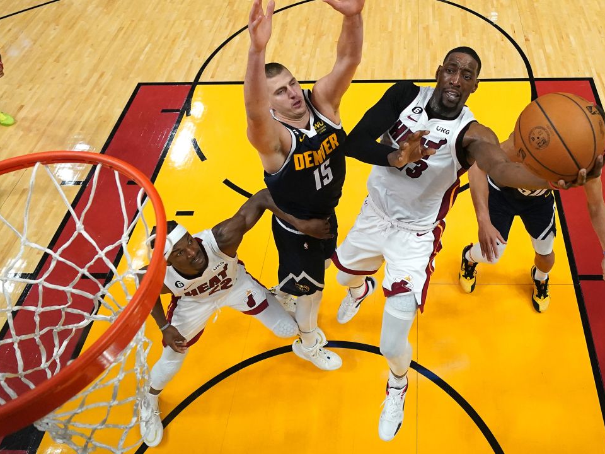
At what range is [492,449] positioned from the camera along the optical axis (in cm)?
368

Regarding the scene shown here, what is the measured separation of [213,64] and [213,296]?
162 inches

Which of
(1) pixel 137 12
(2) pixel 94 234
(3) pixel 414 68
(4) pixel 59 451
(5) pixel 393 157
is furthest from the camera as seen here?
(1) pixel 137 12

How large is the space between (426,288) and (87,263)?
2.88 metres

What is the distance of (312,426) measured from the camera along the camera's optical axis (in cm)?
386

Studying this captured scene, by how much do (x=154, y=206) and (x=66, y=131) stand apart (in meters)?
4.10

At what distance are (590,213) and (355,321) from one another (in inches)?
68.3

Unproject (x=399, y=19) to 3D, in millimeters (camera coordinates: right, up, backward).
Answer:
(1202, 2579, -7498)

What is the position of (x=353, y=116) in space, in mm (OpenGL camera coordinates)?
(504, 1096, -5981)

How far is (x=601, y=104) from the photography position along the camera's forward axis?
5951mm

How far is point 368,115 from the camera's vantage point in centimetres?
346

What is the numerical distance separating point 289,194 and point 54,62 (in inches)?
208

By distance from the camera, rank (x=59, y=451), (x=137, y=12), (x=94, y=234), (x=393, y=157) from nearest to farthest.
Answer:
(x=393, y=157) → (x=59, y=451) → (x=94, y=234) → (x=137, y=12)

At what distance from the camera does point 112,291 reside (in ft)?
15.2

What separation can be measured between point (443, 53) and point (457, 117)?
12.5 ft

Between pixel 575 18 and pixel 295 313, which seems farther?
pixel 575 18

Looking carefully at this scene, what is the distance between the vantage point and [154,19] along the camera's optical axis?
25.9ft

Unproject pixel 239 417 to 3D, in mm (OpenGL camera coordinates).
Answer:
(-414, -1257, -3926)

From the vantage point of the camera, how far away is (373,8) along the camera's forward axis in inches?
304

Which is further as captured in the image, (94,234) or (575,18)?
(575,18)

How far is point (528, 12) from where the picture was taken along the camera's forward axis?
7.41m

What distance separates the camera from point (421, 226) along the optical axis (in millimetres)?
3607

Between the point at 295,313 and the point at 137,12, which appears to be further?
the point at 137,12
